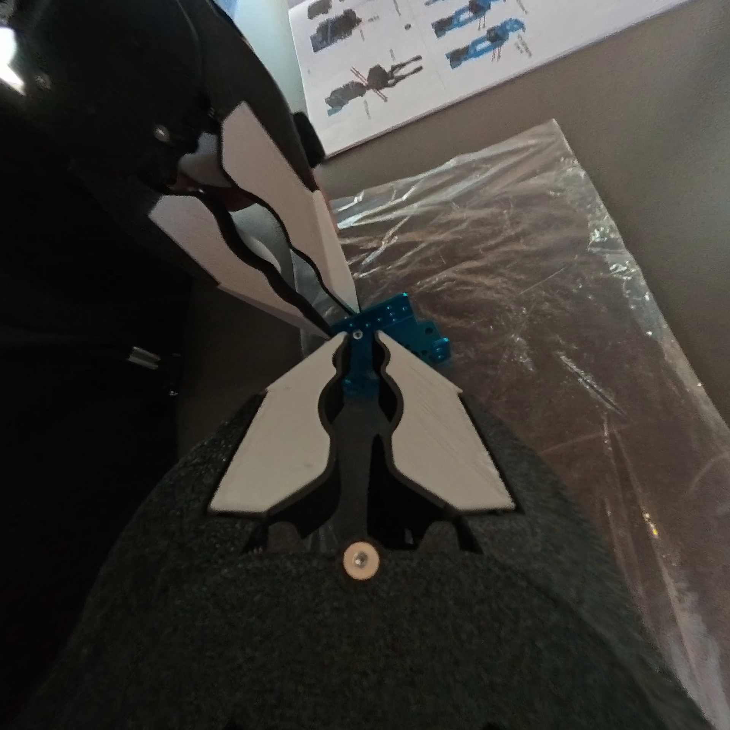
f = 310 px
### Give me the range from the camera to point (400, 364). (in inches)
I'd say 4.3 inches.

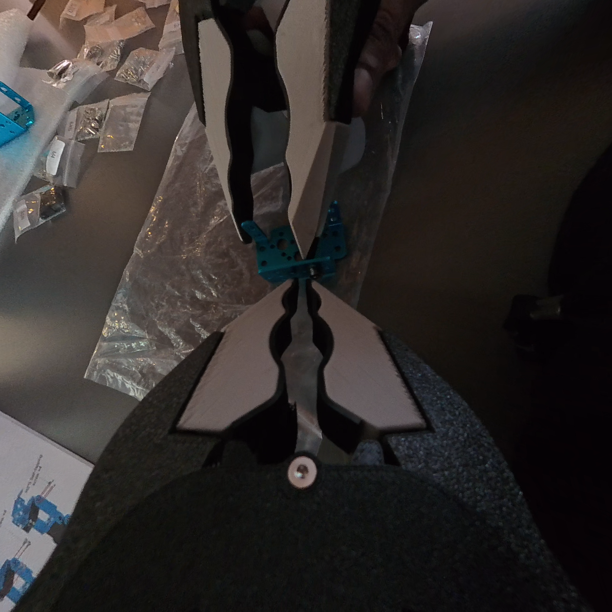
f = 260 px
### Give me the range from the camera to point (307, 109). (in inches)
I'd say 4.0 inches.

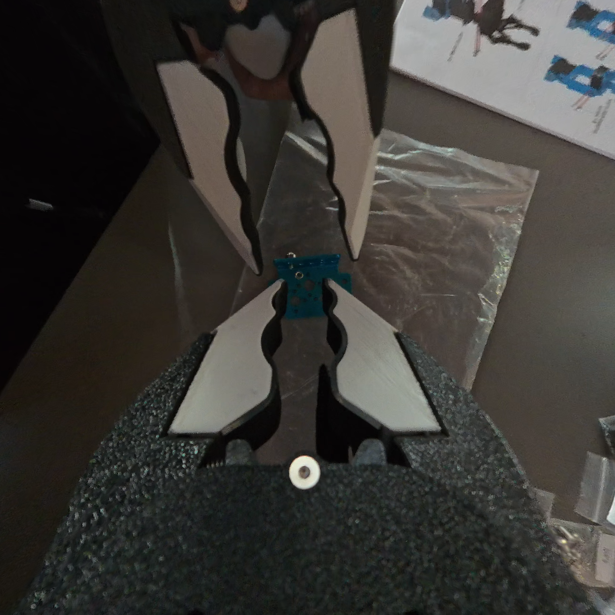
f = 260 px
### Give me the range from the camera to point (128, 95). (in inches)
I'd say 7.1 inches.

